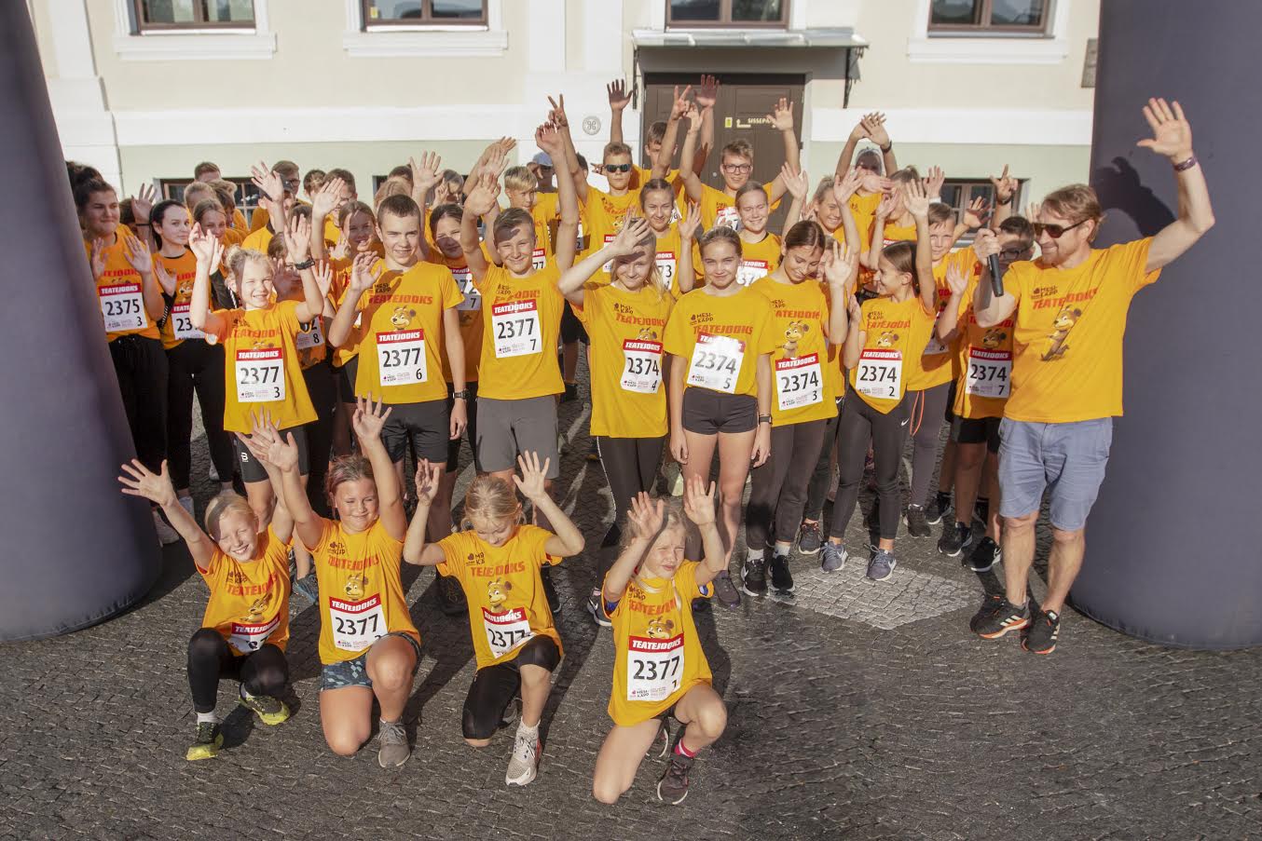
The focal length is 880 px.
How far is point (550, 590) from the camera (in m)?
4.783
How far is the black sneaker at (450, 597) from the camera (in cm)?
474.6
